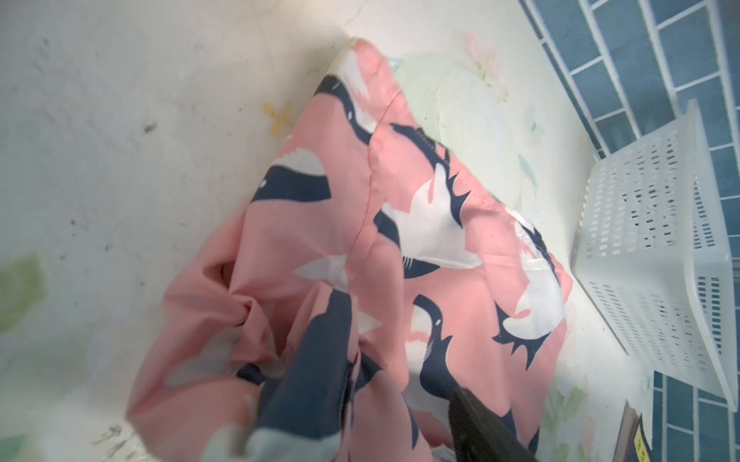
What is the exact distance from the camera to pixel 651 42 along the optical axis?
12.01 inches

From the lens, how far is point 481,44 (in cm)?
26.3

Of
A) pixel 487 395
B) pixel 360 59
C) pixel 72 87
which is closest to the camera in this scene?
pixel 72 87

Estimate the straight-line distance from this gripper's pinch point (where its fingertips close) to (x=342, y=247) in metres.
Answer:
0.062

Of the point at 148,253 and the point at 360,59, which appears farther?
the point at 360,59

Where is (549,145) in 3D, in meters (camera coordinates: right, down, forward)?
(0.239, -0.116, 0.331)

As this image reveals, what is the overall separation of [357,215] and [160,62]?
11.3cm

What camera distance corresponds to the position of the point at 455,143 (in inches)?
9.04

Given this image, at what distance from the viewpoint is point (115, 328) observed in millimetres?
106

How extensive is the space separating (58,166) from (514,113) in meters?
0.362

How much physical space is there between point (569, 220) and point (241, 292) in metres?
0.412

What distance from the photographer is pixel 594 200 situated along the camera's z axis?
0.366m

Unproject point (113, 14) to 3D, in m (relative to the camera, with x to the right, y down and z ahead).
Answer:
(-0.108, -0.092, 0.112)

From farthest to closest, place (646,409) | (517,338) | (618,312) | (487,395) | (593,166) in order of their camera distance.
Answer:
(646,409), (593,166), (618,312), (517,338), (487,395)

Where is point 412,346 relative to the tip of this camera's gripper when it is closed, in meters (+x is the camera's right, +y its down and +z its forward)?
(0.032, 0.013, 0.073)

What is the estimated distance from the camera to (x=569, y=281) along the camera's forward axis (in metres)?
0.328

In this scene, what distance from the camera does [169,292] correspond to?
0.104 metres

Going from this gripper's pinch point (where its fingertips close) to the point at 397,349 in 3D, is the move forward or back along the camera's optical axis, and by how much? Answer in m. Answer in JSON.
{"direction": "forward", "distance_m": 0.040}

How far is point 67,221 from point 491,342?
0.249 m

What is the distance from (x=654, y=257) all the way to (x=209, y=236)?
1.308 feet

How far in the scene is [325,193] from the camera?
13.1 cm

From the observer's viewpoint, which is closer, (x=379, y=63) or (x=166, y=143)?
(x=166, y=143)

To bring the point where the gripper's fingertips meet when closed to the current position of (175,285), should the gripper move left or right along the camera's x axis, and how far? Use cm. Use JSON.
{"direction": "left", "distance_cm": 7.6}

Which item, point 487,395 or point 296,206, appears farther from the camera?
point 487,395

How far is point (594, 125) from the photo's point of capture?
1.317 feet

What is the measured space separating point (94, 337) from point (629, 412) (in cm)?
66.5

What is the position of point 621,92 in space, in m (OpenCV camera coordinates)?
(0.357, -0.193, 0.356)
